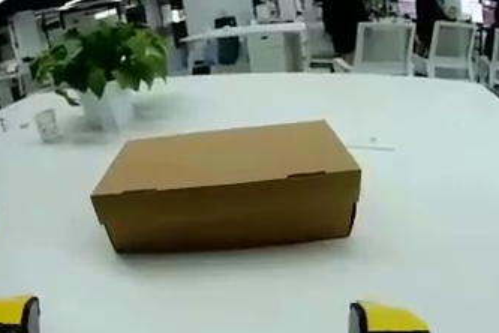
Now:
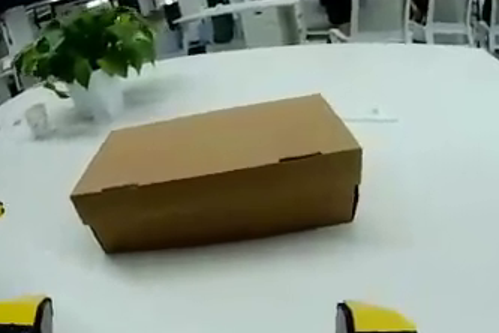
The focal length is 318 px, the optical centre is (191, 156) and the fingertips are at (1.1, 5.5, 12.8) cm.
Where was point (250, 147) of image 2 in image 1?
[260, 163]
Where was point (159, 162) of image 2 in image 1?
[174, 171]
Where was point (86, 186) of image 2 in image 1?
[106, 188]
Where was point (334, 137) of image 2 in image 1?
[337, 159]
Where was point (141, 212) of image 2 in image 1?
[155, 216]
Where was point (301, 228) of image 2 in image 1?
[301, 240]
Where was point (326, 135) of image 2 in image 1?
[329, 157]
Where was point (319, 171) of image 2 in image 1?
[322, 189]
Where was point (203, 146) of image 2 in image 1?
[216, 159]
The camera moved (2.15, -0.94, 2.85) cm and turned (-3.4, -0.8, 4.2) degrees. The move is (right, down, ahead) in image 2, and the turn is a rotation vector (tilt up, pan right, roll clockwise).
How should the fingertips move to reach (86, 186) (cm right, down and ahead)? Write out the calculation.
Same point in image 1: (106, 188)
Lens distortion: too large to triangulate
Depth by eye: about 32.2 cm
Right of the camera: about -11.1 cm
Down from the camera: about 3.2 cm
Offset = (right, down, depth) - fingertips = (-11.1, 3.2, 32.2) - (1.1, 5.5, 12.8) = (-12.2, -2.3, 19.4) cm
If I closed now, would that point be between the fingertips? no
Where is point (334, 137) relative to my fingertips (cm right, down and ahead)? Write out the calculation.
Same point in image 1: (337, 159)
Lens distortion: too large to triangulate
Depth by eye: about 28.6 cm
Right of the camera: about 13.9 cm
Down from the camera: about -1.9 cm
Offset = (right, down, depth) - fingertips = (13.9, -1.9, 28.6) - (1.1, 5.5, 12.8) = (12.8, -7.4, 15.8) cm
If I closed now, would that point be between the fingertips? no
